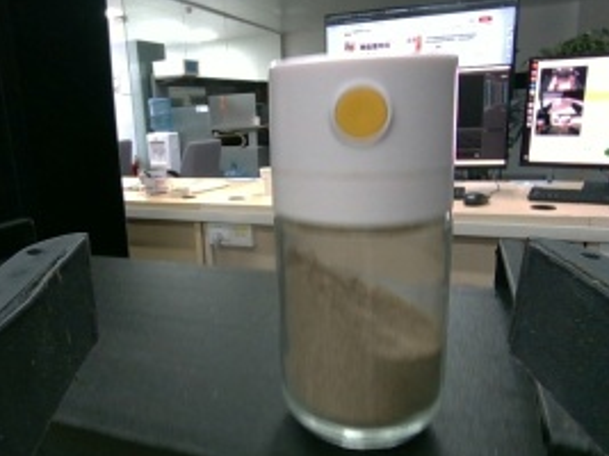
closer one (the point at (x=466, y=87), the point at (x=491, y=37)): the point at (x=466, y=87)
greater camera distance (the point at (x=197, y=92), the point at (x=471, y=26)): the point at (x=197, y=92)
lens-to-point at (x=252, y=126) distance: 18.1 ft
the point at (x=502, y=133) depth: 5.6 ft
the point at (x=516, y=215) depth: 4.3 ft
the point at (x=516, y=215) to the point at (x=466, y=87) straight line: 2.0 ft
